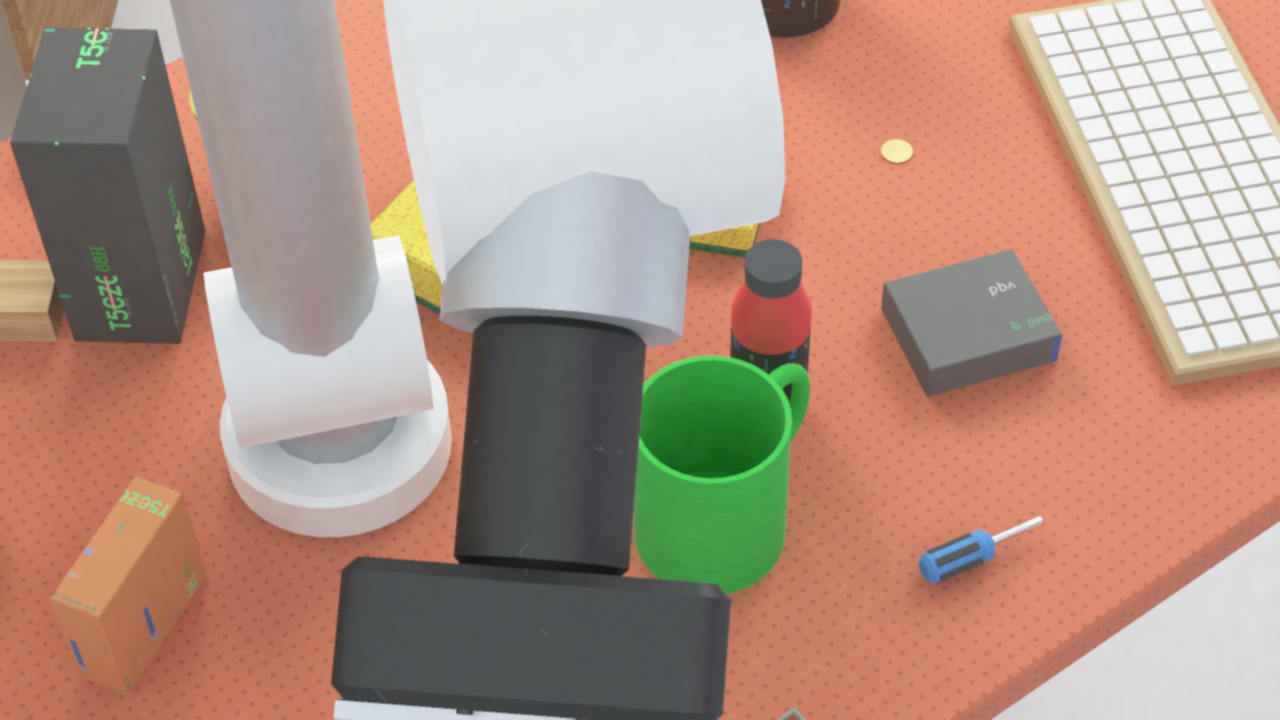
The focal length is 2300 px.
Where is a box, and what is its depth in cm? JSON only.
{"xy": [129, 585], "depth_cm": 114.2}
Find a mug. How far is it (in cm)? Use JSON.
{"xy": [716, 440], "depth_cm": 123.5}
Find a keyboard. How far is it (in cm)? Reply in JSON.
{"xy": [1171, 170], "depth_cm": 137.6}
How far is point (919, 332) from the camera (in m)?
1.290
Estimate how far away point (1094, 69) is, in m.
1.431
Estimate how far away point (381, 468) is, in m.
1.224
